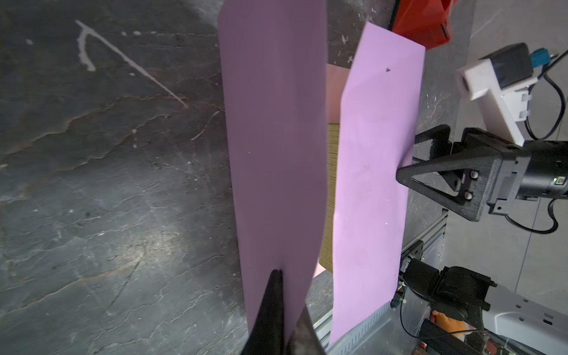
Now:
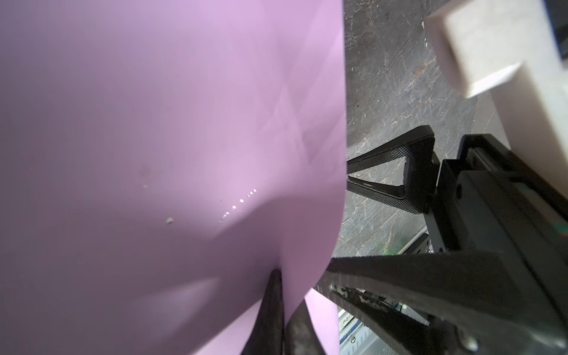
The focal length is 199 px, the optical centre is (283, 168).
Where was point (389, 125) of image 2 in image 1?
hidden
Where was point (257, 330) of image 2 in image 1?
on the gripper
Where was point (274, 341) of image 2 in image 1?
on the gripper
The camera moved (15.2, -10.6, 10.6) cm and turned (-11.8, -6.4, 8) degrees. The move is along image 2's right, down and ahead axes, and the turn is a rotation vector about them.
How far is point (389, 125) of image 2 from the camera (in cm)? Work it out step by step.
Same point in image 1: hidden, so can't triangulate
Estimated depth ≈ 24.7 cm
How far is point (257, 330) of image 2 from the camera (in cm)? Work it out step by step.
Same point in image 1: it moves with the camera, so can't triangulate
Estimated depth ≈ 6.2 cm
